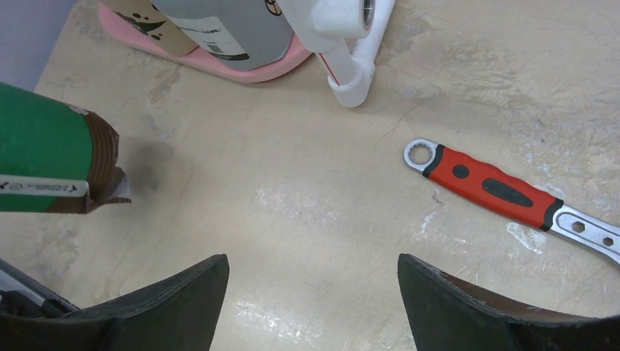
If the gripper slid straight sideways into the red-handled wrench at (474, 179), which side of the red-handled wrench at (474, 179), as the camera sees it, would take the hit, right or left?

Left.

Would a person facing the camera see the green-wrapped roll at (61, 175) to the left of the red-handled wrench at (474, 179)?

No.

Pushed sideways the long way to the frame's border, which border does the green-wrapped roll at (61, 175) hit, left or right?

Right.

